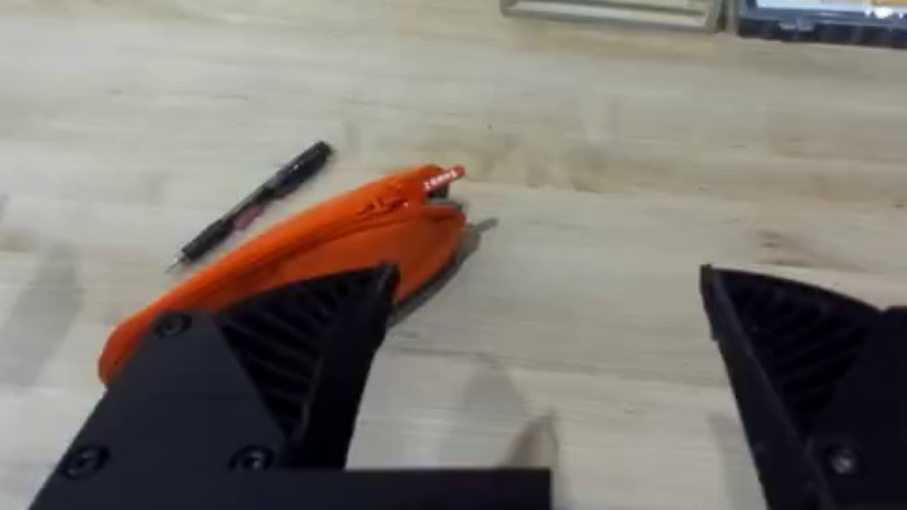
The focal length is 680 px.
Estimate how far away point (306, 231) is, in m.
0.397
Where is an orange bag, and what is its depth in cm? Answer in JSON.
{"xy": [375, 226], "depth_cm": 40.9}
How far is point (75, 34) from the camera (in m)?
0.588
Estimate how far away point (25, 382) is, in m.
0.456
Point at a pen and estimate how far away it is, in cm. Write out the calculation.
Pixel: (308, 162)
Opposite edges: (169, 271), (329, 146)
Size in the image = √((329 − 169)² + (271 − 146)²) = 203 px
Real size ≈ 14.4 cm
Distance from the camera = focal length × real size ÷ size in the image = 680 × 14.4 ÷ 203 = 48.2 cm
